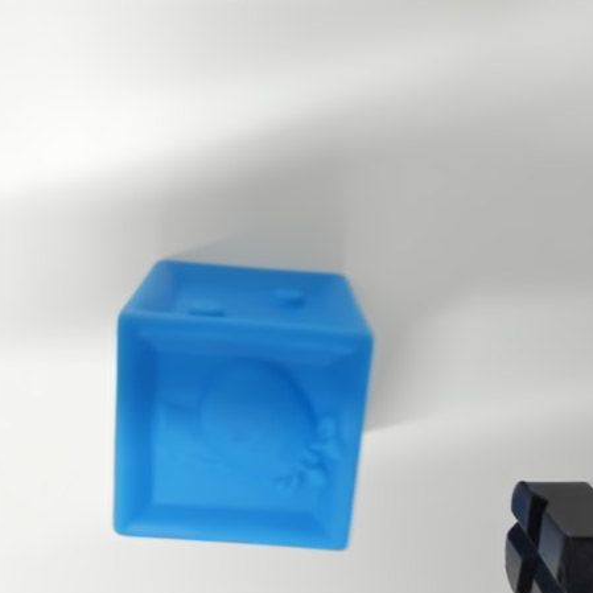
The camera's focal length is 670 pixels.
Would you say the blue cube is wider than 110 millimetres?
=> No
From the camera, how far is the blue cube?
=> 145 millimetres
